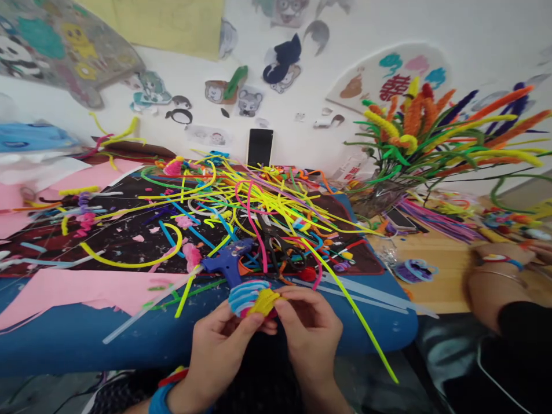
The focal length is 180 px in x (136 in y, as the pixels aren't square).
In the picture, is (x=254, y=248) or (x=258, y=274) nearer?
(x=258, y=274)

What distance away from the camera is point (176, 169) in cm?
43.3

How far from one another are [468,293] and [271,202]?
0.513 m

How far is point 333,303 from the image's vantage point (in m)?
0.311

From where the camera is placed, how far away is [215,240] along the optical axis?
1.074ft

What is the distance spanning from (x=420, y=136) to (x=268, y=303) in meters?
0.452

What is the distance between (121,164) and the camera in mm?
410

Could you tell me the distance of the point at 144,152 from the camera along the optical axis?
1.608 ft

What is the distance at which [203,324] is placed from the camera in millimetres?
183

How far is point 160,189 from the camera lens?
38.6cm

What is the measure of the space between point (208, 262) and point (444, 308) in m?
0.507

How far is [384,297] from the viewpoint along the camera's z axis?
34.2cm

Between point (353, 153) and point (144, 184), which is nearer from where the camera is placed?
point (144, 184)

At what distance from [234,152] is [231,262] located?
1.515 ft

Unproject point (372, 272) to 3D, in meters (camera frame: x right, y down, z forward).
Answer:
(0.182, 0.168, 0.385)

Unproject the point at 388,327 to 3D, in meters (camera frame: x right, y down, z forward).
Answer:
(0.178, 0.262, 0.325)

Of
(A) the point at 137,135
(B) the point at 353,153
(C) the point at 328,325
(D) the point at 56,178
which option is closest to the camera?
(C) the point at 328,325

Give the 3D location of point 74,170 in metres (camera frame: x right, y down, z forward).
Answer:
(-0.431, -0.105, 0.329)

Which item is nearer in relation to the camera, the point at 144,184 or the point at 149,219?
the point at 149,219

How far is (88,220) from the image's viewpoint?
0.268m

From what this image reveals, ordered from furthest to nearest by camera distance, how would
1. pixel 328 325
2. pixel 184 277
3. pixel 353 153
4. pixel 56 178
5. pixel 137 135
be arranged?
1. pixel 353 153
2. pixel 137 135
3. pixel 56 178
4. pixel 184 277
5. pixel 328 325

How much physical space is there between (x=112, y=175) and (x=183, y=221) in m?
0.234

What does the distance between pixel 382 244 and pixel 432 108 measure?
386 millimetres
